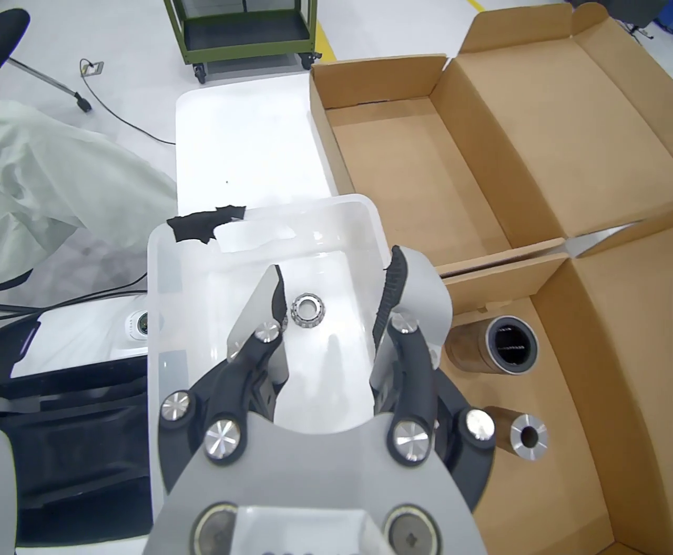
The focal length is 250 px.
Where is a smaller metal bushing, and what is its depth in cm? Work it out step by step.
Position in the image: (307, 311)
Edge pixels: (307, 293), (307, 328)
Apparent size = 328 − 293 = 35 px
Physical size ≈ 3.8 cm
Distance from the camera = focal length × physical size / apparent size = 250 × 3.8 / 35 = 27.1 cm
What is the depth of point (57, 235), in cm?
51.8
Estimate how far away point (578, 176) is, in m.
0.272
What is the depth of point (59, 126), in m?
0.393
